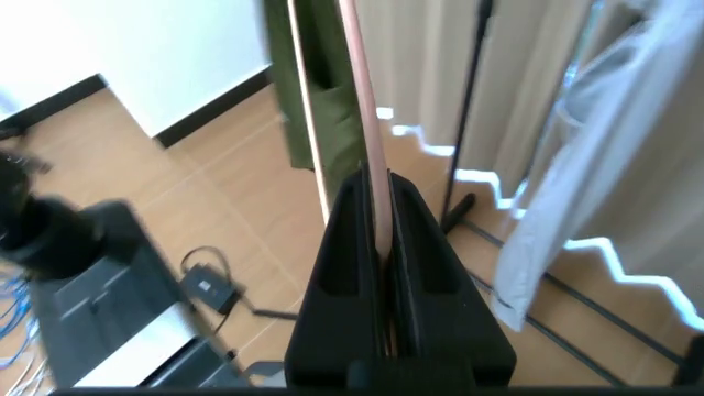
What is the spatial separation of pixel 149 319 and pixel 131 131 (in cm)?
173.3

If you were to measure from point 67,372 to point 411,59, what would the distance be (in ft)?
3.865

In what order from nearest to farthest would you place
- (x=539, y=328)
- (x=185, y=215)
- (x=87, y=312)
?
(x=87, y=312) → (x=539, y=328) → (x=185, y=215)

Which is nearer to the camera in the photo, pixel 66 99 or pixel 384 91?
pixel 384 91

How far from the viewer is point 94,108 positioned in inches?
76.17

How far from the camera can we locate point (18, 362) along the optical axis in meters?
1.149

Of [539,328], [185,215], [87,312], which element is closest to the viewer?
[87,312]

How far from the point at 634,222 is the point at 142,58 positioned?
1897 mm

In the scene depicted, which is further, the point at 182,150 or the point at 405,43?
the point at 182,150

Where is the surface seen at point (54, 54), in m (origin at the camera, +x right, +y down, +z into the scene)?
(-1.505, -0.739, 1.796)

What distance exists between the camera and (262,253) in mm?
1306

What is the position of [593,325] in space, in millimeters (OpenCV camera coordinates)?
(695, 359, 1020)

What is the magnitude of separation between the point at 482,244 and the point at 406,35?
28.49 inches

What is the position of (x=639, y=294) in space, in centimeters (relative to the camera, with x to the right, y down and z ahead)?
(84.5, 27.6, 104.1)

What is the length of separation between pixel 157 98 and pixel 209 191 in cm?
54.4

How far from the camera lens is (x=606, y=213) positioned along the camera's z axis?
42.89 inches

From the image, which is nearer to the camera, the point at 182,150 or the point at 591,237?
the point at 591,237

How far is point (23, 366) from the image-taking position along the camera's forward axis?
1.137 metres

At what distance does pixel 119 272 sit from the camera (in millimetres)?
415

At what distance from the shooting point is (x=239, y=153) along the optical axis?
1.609m

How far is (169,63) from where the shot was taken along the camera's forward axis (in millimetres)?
1597

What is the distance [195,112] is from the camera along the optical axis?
1.683m

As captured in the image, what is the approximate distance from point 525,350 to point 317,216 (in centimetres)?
80.0
